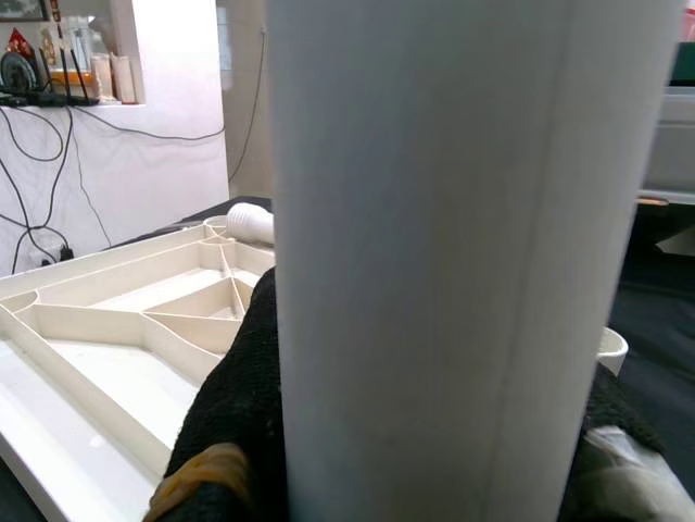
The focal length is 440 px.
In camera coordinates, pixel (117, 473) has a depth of 0.216 m.
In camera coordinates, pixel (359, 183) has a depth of 0.049 m.
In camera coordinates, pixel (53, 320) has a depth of 0.330 m.
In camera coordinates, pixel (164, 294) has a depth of 0.411 m.
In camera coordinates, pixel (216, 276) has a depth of 0.450 m.
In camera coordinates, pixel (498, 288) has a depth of 0.049 m.
